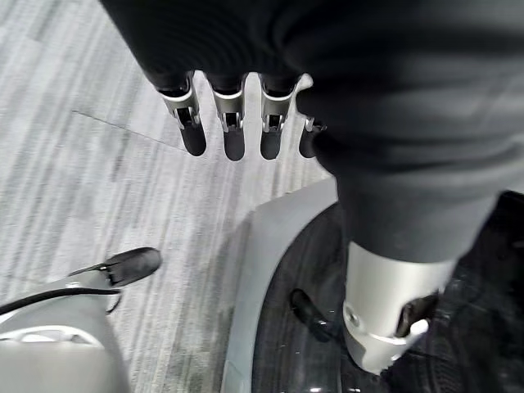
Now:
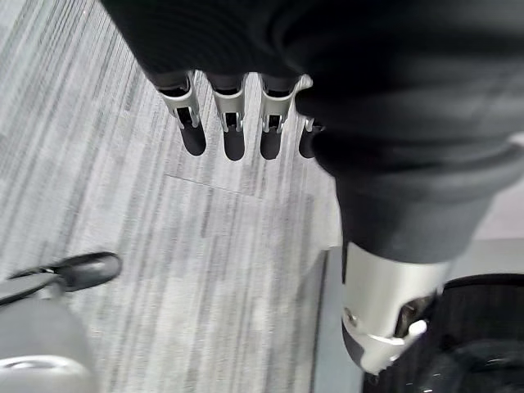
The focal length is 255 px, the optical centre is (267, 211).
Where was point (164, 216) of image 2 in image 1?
[66, 152]
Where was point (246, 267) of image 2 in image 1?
[158, 216]
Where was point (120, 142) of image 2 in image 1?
[24, 71]
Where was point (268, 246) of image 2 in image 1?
[187, 198]
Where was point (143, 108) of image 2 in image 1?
[55, 41]
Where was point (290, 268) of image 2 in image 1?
[209, 223]
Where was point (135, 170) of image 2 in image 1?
[37, 101]
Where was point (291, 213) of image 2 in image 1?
[216, 168]
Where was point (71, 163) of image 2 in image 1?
out of view
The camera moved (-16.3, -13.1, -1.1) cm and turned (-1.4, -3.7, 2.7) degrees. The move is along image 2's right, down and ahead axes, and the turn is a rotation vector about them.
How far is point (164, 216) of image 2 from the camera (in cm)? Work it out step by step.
In image 1: (66, 152)
Lens distortion: small
With the camera's turn undone = (66, 152) rotated by (1.4, 3.7, -2.7) degrees = (88, 157)
Parallax in x = 88 - 164 = -76 px
Pixels from centre = 88 - 267 = -179 px
Depth = (focal length * move right - pixels from centre * move ahead) / parallax = (255 * (-16.3) - (-179) * (-1.1)) / (-76) = (-4156.5 - 196.9) / (-76) = -4353.4 / (-76) = 57.3 cm
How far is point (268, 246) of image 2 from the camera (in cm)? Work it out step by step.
In image 1: (187, 198)
Lens distortion: small
With the camera's turn undone = (187, 198) rotated by (1.4, 3.7, -2.7) degrees = (204, 195)
Parallax in x = 204 - 268 = -64 px
Pixels from centre = 204 - 267 = -63 px
Depth = (focal length * move right - pixels from centre * move ahead) / parallax = (255 * (-16.3) - (-63) * (-1.1)) / (-64) = (-4156.5 - 69.3) / (-64) = -4225.8 / (-64) = 66.0 cm
